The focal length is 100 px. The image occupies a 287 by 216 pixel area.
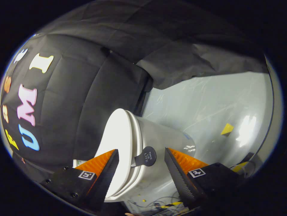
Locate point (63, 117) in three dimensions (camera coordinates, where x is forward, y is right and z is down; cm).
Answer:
(55.5, -60.3, 7.3)

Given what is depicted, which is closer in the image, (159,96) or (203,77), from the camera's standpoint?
(203,77)

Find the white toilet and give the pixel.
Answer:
[157,155]

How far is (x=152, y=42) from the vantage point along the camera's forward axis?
48.5 centimetres

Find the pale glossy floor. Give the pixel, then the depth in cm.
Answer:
[211, 101], 39.4 cm

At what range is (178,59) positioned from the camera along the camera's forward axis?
0.547 meters

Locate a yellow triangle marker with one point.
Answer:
(227, 129)

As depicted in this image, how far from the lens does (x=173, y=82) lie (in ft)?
2.308

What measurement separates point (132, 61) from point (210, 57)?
61.4 centimetres

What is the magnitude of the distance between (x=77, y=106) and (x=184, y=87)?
2.454 feet

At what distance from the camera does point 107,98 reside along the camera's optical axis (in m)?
0.710

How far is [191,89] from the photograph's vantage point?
20.61 inches

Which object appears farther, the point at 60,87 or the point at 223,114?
the point at 60,87

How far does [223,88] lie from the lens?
1.135ft

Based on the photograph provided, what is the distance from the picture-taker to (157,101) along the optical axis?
75.3 centimetres

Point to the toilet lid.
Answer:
[118,141]

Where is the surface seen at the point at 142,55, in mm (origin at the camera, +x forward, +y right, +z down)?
(648, -1, -459)

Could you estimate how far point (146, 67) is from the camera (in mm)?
751

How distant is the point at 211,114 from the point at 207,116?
22 millimetres

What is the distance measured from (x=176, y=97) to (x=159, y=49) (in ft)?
1.263
